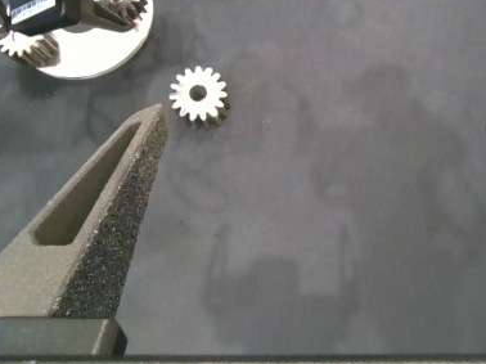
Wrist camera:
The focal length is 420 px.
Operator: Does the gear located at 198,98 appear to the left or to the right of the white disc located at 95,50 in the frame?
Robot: Right.
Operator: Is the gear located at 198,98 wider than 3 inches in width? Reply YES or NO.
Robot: NO.
